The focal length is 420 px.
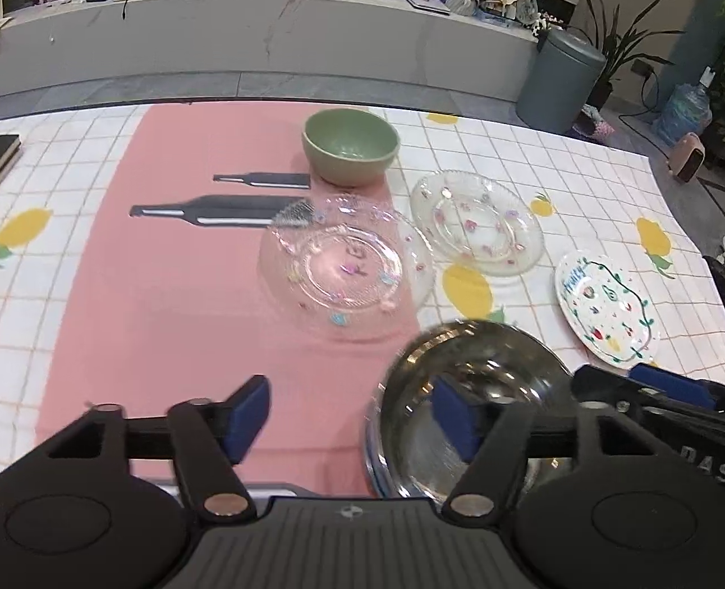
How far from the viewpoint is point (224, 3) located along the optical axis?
3.631 ft

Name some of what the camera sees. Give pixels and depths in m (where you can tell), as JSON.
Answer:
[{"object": "steel bowl", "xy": [483, 386]}, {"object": "green bowl", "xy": [350, 144], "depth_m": 0.440}, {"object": "pink runner", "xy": [169, 256], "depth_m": 0.339}, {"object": "white painted plate", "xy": [607, 307], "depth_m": 0.399}]

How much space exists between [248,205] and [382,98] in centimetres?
117.0

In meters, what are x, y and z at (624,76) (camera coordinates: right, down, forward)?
(1.443, -1.176, 1.749)

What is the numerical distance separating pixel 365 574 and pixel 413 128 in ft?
1.788

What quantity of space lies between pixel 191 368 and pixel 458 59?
1.546 metres

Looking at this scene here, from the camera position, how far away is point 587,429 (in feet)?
0.269

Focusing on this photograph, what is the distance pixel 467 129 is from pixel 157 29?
1231 millimetres

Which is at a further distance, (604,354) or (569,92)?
(569,92)

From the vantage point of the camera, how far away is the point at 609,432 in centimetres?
8.4

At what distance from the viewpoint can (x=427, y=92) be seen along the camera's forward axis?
1.468 m

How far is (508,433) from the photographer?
0.085 m

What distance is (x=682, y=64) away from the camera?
1.615 m

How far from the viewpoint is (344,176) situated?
0.397m

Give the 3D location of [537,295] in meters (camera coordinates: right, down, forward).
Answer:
(0.173, 0.001, 0.393)

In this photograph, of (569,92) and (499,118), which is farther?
(499,118)

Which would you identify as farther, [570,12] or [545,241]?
[570,12]

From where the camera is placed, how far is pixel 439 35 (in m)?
1.318
